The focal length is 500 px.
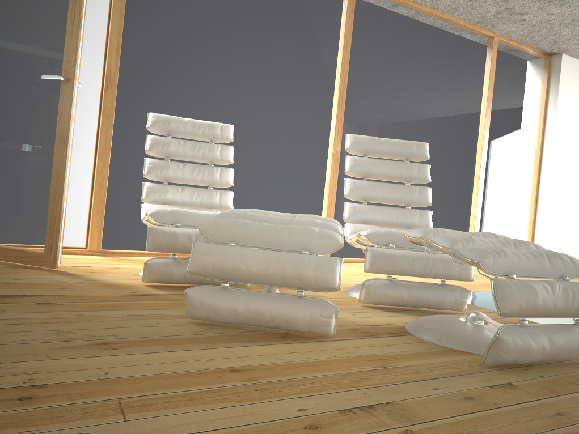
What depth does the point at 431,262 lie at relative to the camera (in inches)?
97.7

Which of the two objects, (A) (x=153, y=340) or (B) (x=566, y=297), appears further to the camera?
(B) (x=566, y=297)

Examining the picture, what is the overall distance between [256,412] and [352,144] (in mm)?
2303

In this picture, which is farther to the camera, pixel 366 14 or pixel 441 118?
pixel 441 118

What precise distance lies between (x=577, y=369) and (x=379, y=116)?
311cm

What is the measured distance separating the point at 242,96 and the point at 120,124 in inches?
37.4

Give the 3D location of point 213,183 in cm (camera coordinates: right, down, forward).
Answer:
(-49, -22, 322)

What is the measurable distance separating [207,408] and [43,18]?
2.41 m

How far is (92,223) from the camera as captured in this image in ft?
11.0

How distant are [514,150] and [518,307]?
14.3 feet

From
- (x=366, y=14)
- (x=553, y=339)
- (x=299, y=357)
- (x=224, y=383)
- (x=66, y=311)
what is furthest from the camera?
(x=366, y=14)

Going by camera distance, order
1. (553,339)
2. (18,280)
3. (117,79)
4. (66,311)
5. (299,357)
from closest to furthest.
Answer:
1. (299,357)
2. (553,339)
3. (66,311)
4. (18,280)
5. (117,79)

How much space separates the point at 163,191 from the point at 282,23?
1814 millimetres

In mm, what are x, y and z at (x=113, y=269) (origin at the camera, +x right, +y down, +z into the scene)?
(-1005, 301, 2876)

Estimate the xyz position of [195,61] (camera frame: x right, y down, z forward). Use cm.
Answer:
(-68, -114, 363)

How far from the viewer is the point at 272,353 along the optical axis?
1.61m

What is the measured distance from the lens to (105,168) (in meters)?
3.36

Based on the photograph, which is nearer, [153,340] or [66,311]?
[153,340]

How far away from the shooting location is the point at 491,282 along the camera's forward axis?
1.68m

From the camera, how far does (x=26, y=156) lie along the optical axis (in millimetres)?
2695

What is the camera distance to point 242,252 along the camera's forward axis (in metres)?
1.84

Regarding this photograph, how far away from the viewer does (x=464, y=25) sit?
4.98 metres

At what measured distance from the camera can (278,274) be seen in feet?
5.93
